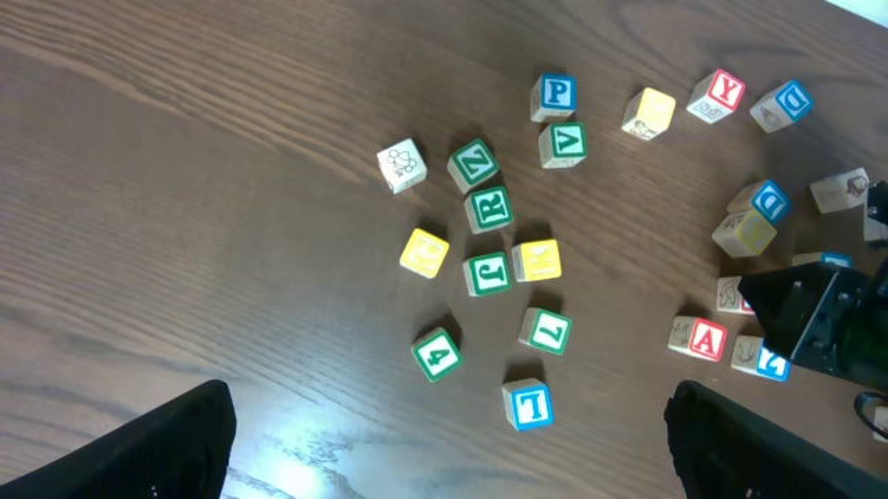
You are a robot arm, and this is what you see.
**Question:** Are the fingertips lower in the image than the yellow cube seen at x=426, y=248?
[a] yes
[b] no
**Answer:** [a] yes

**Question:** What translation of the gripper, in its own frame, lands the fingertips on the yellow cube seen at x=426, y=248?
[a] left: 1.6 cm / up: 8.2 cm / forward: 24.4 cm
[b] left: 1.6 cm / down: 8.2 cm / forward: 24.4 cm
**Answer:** [b] left: 1.6 cm / down: 8.2 cm / forward: 24.4 cm

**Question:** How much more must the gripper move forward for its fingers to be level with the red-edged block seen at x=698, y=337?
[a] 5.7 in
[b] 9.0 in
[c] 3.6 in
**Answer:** [b] 9.0 in

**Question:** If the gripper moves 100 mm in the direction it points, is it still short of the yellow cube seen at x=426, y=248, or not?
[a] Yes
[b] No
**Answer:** [a] Yes

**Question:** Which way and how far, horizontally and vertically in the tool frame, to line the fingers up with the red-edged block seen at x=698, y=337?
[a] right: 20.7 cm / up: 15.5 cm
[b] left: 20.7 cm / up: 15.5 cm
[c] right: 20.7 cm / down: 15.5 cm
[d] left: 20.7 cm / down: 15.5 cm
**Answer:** [c] right: 20.7 cm / down: 15.5 cm

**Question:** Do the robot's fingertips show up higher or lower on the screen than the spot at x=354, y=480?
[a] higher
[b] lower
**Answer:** [a] higher

